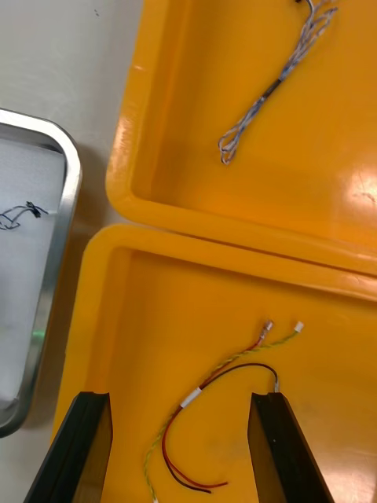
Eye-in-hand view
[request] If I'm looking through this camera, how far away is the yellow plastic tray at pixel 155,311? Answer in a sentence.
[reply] The camera depth at the yellow plastic tray at pixel 155,311 is 0.265 m.
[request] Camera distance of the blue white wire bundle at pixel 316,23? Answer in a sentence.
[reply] The blue white wire bundle at pixel 316,23 lies at roughly 0.243 m from the camera.
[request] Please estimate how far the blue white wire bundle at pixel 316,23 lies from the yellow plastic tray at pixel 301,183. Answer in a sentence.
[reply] The direct distance between the blue white wire bundle at pixel 316,23 and the yellow plastic tray at pixel 301,183 works out to 0.125 m.
